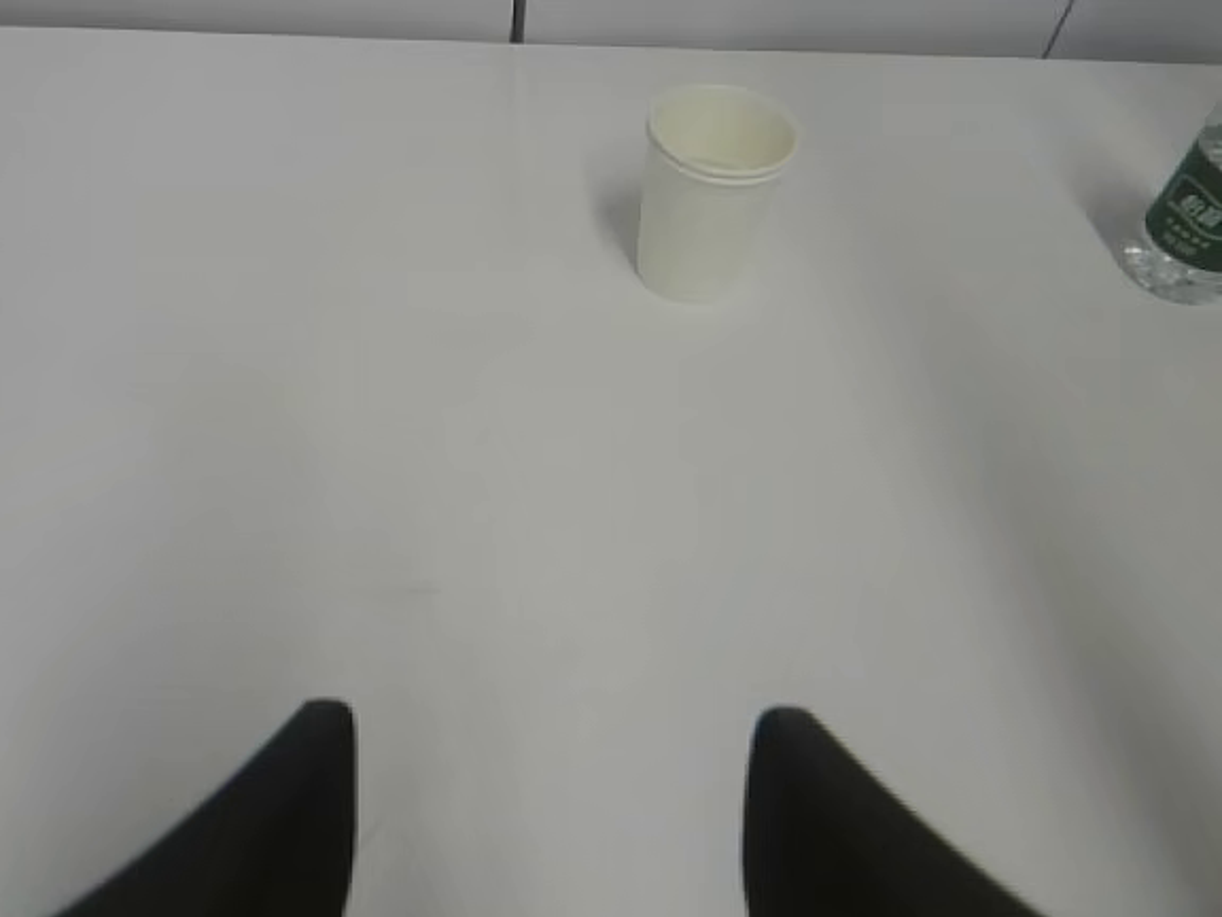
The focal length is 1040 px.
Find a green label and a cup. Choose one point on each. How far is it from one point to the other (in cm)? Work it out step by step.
Green label: pixel (1186, 213), depth: about 54.0 cm
Cup: pixel (720, 143), depth: about 51.9 cm
Offset in the image plane: about 24.4 cm
Depth offset = 54.0 - 51.9 = 2.1 cm
Total distance = sqrt(offset in the image plane^2 + depth offset^2) = sqrt(24.4^2 + 2.1^2) = 24.5 cm
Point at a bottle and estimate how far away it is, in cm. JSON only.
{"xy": [1172, 260], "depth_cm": 55.6}
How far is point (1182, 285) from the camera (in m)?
0.560
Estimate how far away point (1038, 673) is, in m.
0.412
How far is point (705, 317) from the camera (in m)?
0.529
